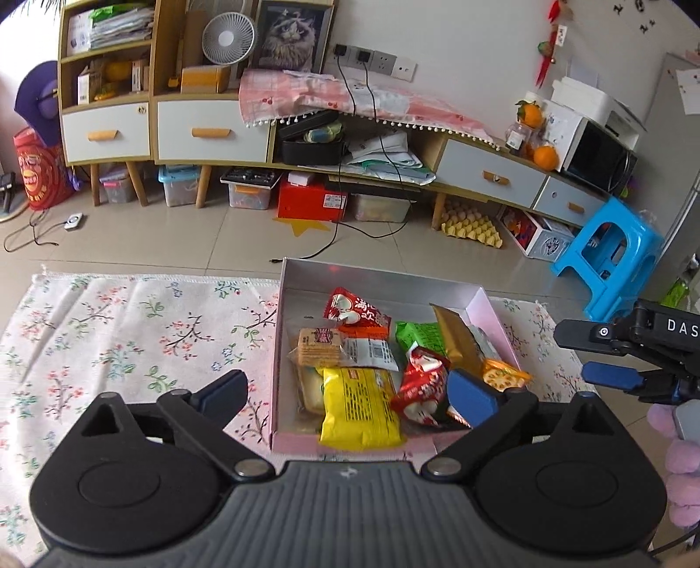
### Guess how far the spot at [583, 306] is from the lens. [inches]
43.4 inches

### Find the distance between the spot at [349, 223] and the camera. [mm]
1110 millimeters

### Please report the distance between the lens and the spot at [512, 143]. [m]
0.972 meters

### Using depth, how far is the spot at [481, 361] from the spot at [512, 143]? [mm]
1034 millimeters

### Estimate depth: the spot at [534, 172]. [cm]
101.4 centimeters

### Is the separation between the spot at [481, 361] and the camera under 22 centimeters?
no

